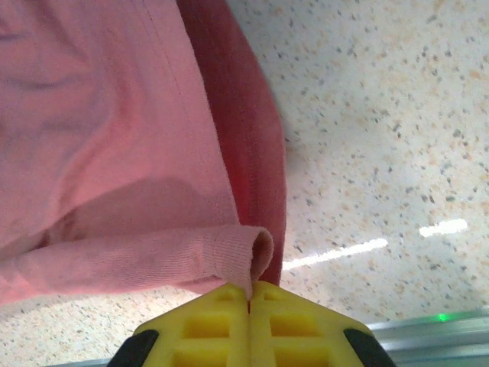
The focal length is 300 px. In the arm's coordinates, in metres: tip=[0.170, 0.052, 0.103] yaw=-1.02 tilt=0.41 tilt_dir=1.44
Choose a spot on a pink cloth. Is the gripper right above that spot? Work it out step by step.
Pink cloth: pixel (141, 138)
Going straight down, the gripper lands at: (299, 213)
Offset right in the picture: about -0.101 m
Offset up in the picture: about 0.046 m
Picture right, in the arm's axes = (cos(yaw), sin(yaw)) = (cos(-1.02), sin(-1.02)) = (0.523, -0.852)
Picture up, in the arm's axes = (-sin(yaw), cos(yaw)) = (0.852, 0.523)
Move = offset right * picture right + offset up * picture up = -0.101 * (0.523, -0.852) + 0.046 * (0.852, 0.523) = (-0.014, 0.110) m
Target = tip + move = (0.170, 0.052) + (-0.014, 0.110) = (0.156, 0.162) m
Length of the move = sqrt((-0.014)^2 + 0.110^2) = 0.111 m
Lined up (within 0.02 m)? 0.111 >= 0.02, so no
